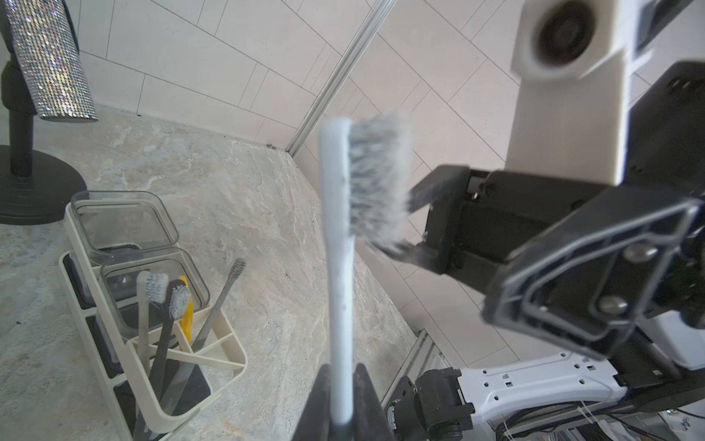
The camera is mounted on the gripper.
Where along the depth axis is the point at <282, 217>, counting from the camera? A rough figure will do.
~24 inches
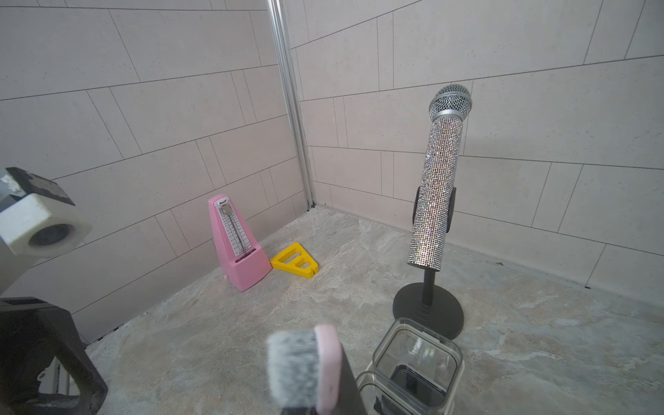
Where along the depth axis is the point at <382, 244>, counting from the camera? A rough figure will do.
~24 inches
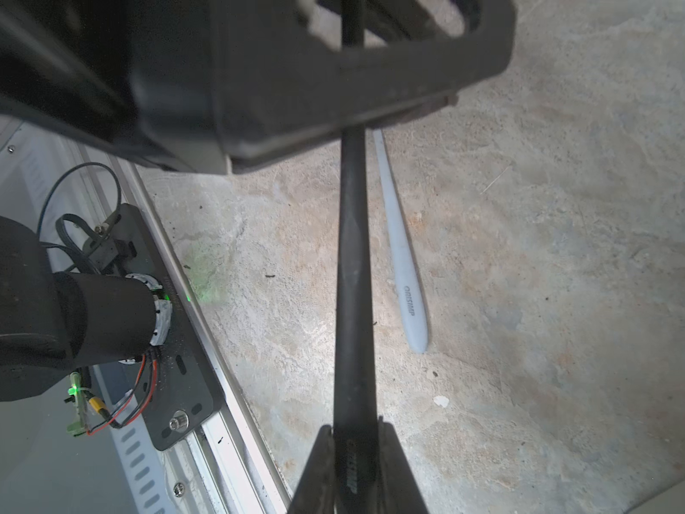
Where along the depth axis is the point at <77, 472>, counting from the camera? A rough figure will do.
~11 inches
